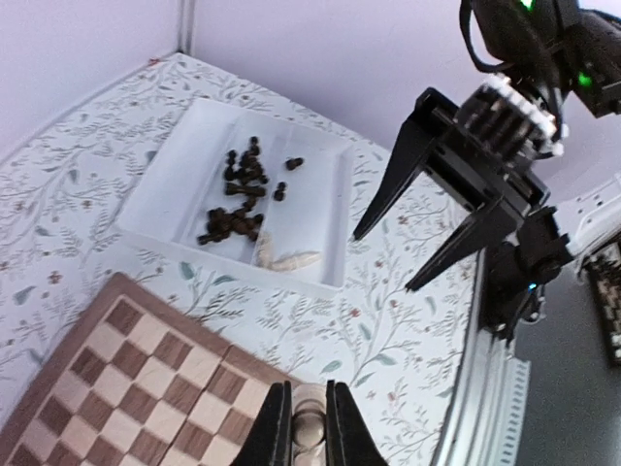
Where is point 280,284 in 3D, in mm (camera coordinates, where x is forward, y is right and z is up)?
(362, -30, -63)

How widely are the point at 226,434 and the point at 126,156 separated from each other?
1.253 feet

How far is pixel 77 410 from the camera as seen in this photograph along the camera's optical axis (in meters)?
0.216

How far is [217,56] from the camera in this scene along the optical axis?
650 mm

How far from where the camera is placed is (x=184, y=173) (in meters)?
0.427

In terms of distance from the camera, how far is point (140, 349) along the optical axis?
0.880 ft

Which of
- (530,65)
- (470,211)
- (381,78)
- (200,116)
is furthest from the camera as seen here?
(381,78)

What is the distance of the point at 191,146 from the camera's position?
0.457 metres

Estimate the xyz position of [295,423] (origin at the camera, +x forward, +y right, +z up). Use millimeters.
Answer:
(83, -3, -55)

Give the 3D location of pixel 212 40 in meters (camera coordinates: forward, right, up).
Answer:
(0.624, -0.207, 0.410)

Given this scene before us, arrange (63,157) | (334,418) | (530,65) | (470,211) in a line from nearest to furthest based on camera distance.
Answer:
(334,418)
(530,65)
(470,211)
(63,157)

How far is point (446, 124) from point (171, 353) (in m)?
0.292

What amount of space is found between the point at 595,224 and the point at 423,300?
0.251 meters

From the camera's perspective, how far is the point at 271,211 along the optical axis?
0.430 meters

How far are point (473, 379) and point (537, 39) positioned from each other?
1.271 feet

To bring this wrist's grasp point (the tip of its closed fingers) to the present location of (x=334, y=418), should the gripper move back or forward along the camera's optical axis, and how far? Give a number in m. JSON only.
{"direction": "back", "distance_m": 0.023}

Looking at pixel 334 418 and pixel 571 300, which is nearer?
pixel 334 418

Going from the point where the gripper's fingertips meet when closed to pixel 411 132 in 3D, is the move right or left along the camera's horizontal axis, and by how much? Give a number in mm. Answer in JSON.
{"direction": "right", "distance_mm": 61}

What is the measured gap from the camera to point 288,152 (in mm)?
504

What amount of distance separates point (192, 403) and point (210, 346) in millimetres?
58

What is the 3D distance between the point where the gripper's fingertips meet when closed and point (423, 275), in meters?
0.123

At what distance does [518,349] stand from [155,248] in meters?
0.515

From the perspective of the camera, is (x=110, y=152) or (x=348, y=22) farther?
(x=348, y=22)

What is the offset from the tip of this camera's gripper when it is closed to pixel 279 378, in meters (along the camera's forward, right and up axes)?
(0.196, -0.026, -0.089)

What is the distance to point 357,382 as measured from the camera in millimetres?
330

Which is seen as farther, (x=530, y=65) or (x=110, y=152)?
(x=110, y=152)

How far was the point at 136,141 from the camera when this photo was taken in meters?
0.440
